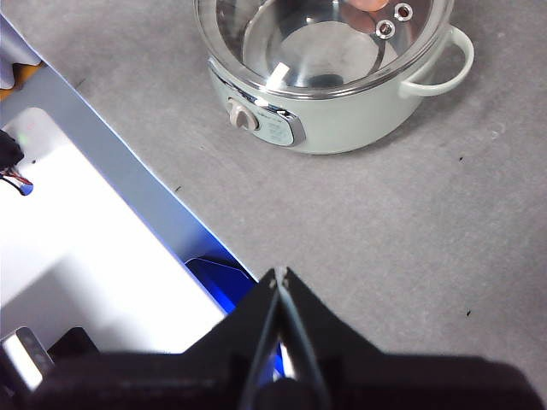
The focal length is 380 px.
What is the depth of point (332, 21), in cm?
45.8
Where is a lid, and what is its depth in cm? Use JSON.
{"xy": [316, 43], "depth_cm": 45.3}
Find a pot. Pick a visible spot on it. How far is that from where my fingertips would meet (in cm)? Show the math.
Where the fingertips would meet: at (279, 277), depth ≈ 13.4 cm
Pot: at (359, 120), depth ≈ 36.1 cm
Forward = object depth - fingertip depth = 36.1 - 13.4 = 22.7 cm
Right of the fingertips ≈ 7.4 cm
Down from the fingertips ≈ -10.4 cm
Distance = √(forward² + right² + down²) = √(22.7² + 7.4² + (-10.4)²) = 26.0 cm
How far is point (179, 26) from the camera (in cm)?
53.6
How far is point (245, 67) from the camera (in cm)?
34.9
